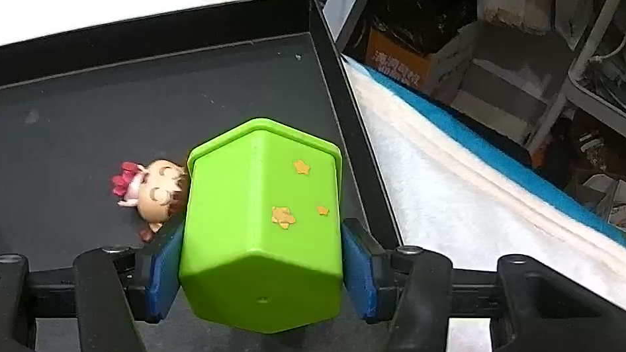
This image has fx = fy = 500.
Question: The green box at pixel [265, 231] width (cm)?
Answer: 4.2 cm.

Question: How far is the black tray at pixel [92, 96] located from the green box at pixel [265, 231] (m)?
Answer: 0.219 m.

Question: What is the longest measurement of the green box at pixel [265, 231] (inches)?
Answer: 2.4 in.

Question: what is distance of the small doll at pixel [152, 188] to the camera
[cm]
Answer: 22.5 cm.

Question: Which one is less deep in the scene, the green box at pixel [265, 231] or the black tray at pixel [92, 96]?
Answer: The green box.

